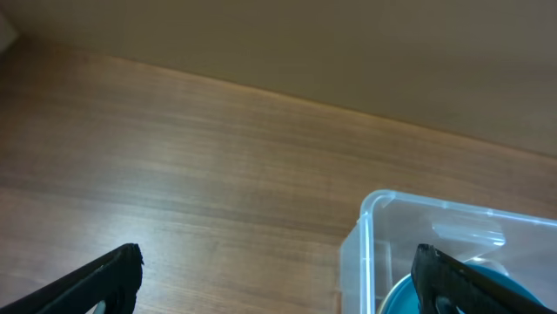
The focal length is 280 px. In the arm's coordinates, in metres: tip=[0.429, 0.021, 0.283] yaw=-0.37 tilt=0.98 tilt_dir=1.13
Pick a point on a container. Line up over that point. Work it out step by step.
Container: pixel (499, 240)
Spot straight below the gripper: (253, 303)
Gap right in the picture ≈ 0.278 m
Gap up in the picture ≈ 0.063 m
Picture right, in the arm's axes = (cos(yaw), sin(yaw)) = (cos(-0.37), sin(-0.37)) = (0.932, -0.362)
Picture up, in the arm's axes = (-sin(yaw), cos(yaw)) = (0.362, 0.932)
Move = gap right × picture right + gap up × picture up = 0.278 × (0.932, -0.362) + 0.063 × (0.362, 0.932) = (0.282, -0.042) m
New position = tip + move = (0.429, 0.021) + (0.282, -0.042) = (0.711, -0.021) m
Distance to move = √(0.282² + (-0.042)²) = 0.285 m
Lined up already (within 0.02 m)? 0.285 ≥ 0.02, so no
